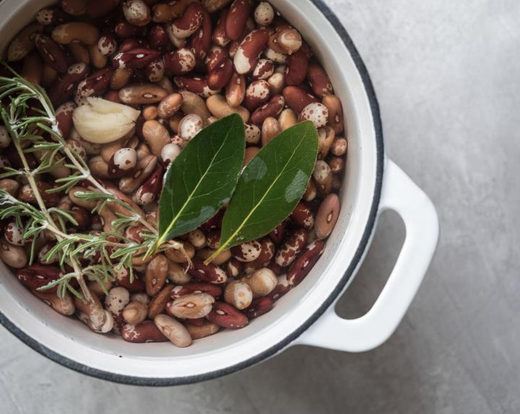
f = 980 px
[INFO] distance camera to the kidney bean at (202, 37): 48 cm
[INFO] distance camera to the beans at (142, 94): 48 cm
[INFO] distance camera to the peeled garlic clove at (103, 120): 48 cm
